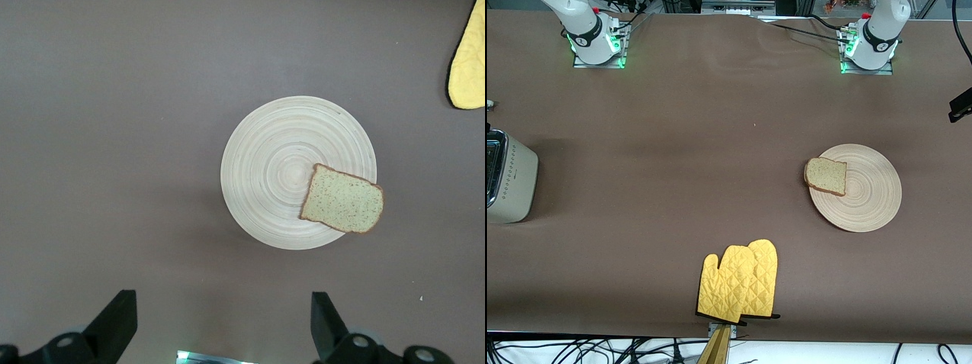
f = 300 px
(1) How far does the camera sit from the plate @ (276, 183)? Measure in cm. No need to be exact. Return JSON.
Solution: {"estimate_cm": 60}
(2) How far does the camera sit from the bread @ (342, 200)? Measure in cm. No need to be exact. Return JSON.
Solution: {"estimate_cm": 56}
(3) How far does the camera sit from pixel (356, 45)? Measure in cm. No need to be exact. Return JSON.
Solution: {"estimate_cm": 55}
